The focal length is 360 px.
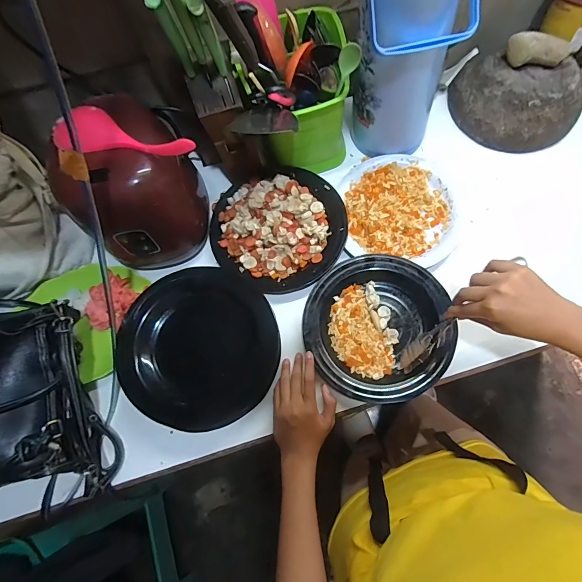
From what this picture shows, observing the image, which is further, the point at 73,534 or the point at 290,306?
the point at 73,534

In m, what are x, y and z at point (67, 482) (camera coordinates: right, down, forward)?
(-0.323, 0.284, 0.555)

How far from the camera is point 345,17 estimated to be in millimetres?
563

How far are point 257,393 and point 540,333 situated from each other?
1.207ft

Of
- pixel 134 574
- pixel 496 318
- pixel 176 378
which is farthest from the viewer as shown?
pixel 134 574

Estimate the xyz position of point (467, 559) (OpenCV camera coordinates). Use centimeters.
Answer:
(12.3, 18.5, 22.5)

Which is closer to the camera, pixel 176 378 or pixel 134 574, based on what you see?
pixel 176 378

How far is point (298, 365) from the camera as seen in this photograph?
532 mm

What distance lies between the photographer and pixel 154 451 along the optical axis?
1.788ft

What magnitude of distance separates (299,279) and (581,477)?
132.2cm

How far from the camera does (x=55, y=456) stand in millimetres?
493

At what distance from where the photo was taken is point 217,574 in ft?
3.964

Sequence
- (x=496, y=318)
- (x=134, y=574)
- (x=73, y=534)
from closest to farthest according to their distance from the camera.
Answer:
1. (x=496, y=318)
2. (x=73, y=534)
3. (x=134, y=574)

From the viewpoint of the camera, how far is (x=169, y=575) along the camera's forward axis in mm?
1075

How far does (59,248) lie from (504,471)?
0.735 metres

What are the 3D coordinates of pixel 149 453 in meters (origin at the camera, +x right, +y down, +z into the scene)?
(-0.202, 0.241, 0.541)

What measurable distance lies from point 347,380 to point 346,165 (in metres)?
0.392

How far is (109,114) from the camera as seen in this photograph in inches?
19.78

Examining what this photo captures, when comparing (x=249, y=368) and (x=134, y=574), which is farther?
(x=134, y=574)

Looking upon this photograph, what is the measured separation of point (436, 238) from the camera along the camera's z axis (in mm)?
582

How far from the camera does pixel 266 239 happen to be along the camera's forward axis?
0.596 meters

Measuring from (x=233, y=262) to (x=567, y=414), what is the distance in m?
1.368

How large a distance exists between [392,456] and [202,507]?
0.692 m
